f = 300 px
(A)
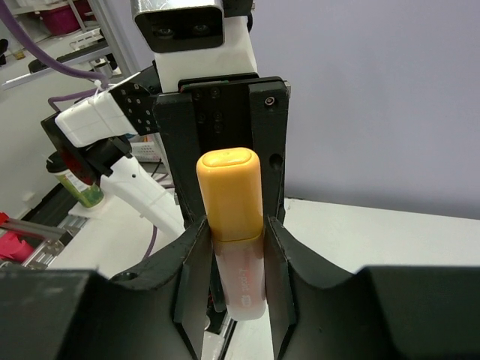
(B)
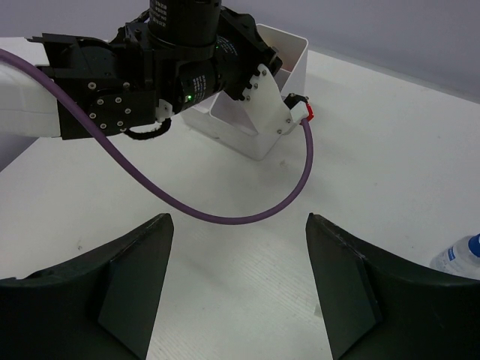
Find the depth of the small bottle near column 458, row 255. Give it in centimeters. 30.7 cm.
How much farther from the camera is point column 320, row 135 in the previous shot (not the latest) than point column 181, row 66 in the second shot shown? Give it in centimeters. 36.8 cm.
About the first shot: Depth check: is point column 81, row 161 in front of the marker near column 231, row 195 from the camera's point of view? No.
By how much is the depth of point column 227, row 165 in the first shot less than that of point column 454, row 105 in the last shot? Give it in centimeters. 36.7 cm.
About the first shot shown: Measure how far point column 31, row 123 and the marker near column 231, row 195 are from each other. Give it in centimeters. 269.7 cm.
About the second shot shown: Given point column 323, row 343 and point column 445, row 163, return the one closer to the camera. Point column 323, row 343.
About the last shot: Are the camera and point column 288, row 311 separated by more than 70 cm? No.
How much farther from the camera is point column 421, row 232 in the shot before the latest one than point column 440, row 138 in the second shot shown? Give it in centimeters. 14.1 cm.
